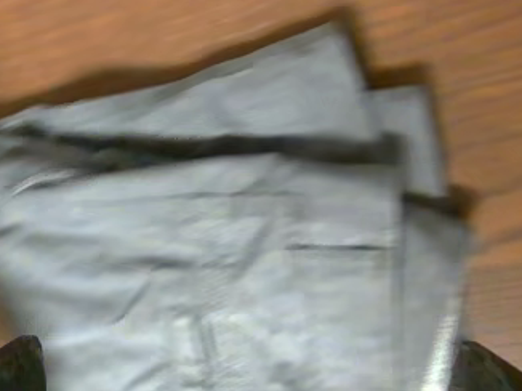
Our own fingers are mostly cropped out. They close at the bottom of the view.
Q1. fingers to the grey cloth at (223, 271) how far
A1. 17.6 centimeters.

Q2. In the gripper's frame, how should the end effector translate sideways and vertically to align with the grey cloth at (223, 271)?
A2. 1.4 centimeters left and 7.9 centimeters down.

